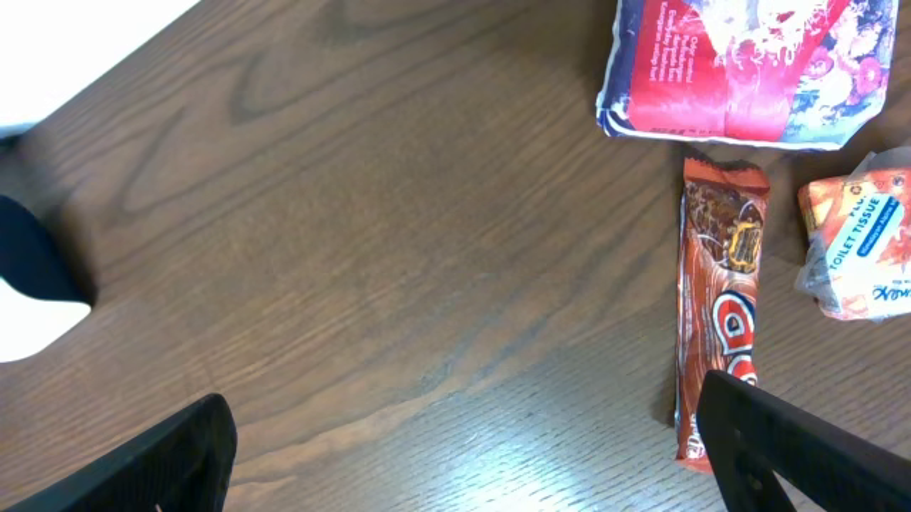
1. Relative to the red wrapper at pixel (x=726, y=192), is steering to the right a move away from or toward it?
Toward
2. Suppose the gripper grabbed at its current spot and missed the red wrapper; from the camera's view, was the red wrapper to the left or right of the miss?
Right
3. If pixels are streamed from the bottom row upward, does the pink-purple pack arrive before the red wrapper?
No
